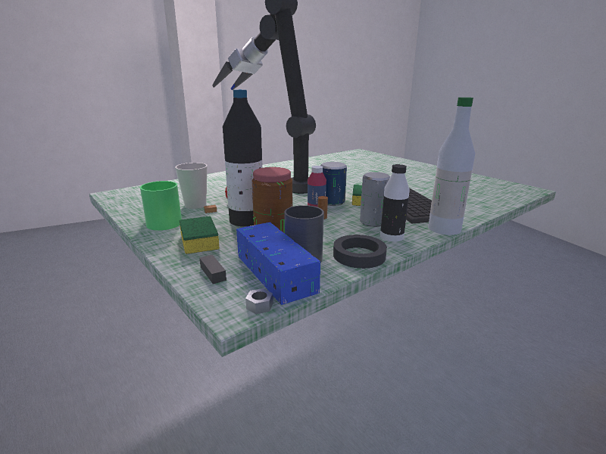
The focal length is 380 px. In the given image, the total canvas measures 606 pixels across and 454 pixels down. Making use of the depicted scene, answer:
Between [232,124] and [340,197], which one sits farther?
[340,197]

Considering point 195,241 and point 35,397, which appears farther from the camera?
point 35,397

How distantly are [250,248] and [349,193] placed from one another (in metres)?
0.552

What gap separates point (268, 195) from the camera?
0.812 metres

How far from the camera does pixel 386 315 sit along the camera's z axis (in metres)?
1.937

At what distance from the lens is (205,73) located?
2.365 m

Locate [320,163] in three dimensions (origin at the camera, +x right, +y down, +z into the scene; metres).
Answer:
(0.069, -0.255, 1.538)

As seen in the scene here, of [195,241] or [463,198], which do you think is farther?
[463,198]

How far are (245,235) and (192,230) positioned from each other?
15.2 centimetres

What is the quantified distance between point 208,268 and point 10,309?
74.01 inches

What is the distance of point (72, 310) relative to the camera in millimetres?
1962

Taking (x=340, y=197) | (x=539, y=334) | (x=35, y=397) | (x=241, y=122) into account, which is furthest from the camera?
(x=539, y=334)

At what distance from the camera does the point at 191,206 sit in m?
1.037

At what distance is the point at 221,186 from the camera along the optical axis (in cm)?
123.7

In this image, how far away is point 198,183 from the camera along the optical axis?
1012 millimetres

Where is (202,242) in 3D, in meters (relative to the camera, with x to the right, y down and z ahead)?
(-0.208, 0.032, 0.789)

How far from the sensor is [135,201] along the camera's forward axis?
1093 mm

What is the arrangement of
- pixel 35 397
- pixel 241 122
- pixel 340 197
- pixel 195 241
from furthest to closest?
1. pixel 35 397
2. pixel 340 197
3. pixel 241 122
4. pixel 195 241

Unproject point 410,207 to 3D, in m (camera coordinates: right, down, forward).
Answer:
(0.286, -0.051, 1.009)

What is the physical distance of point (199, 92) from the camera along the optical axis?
93.62 inches

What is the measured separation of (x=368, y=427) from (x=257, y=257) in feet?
3.193

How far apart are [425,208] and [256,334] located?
618 millimetres

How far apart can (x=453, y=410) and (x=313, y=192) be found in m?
1.006
